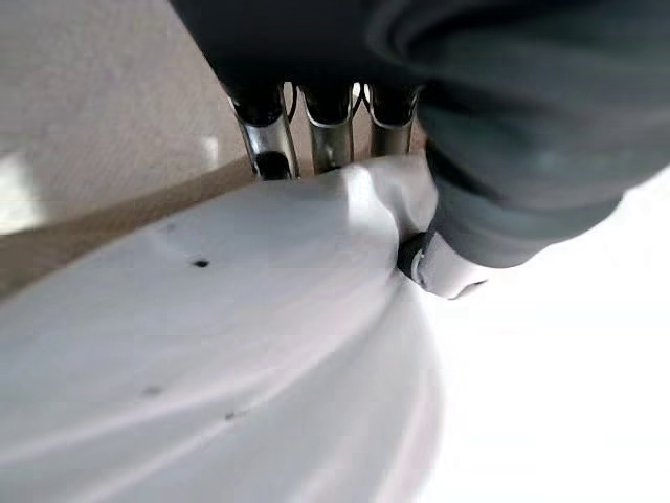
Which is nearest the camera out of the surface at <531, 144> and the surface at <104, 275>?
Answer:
the surface at <531, 144>
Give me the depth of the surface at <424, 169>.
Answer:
116 millimetres
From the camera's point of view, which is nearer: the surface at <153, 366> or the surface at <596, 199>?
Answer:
the surface at <596, 199>
